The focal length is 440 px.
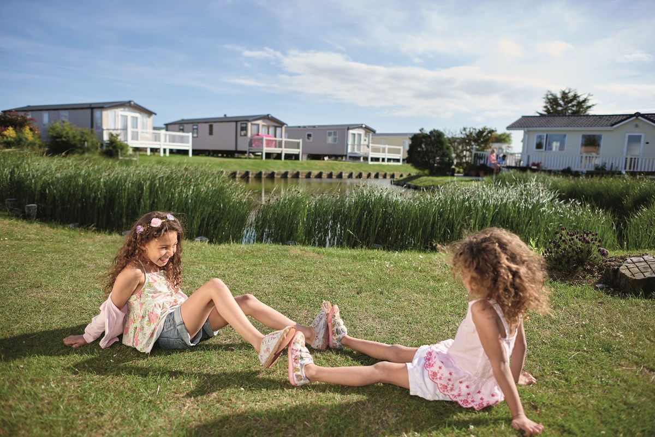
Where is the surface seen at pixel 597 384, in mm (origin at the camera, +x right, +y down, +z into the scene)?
(1589, 978, 2613)

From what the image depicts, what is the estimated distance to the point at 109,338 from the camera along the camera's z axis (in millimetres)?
2854

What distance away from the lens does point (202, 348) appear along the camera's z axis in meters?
3.01

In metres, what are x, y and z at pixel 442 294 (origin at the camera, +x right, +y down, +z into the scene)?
(1.09, 0.73, 4.23)

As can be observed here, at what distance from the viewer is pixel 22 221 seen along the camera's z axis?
7398mm

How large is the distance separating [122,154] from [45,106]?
1302cm

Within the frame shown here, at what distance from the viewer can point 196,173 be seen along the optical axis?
8.80 metres

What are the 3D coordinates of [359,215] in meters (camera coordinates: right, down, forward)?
(0.54, -0.05, 7.41)

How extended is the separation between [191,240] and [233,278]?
8.95ft

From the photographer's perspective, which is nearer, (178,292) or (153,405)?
(153,405)

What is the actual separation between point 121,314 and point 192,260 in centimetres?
261

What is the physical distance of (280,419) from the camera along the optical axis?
2227 mm

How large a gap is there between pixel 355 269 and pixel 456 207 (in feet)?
9.31

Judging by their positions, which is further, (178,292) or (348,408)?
(178,292)

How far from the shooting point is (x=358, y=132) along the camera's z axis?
38844mm

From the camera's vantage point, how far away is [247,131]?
32.7 meters

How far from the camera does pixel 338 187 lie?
8.93m

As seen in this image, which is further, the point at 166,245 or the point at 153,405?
the point at 166,245

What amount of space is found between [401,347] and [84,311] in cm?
256

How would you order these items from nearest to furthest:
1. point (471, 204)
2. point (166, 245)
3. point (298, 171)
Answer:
point (166, 245) < point (471, 204) < point (298, 171)

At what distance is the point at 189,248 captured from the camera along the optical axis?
20.0 feet

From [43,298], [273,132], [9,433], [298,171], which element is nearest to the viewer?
[9,433]

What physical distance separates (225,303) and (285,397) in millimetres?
631
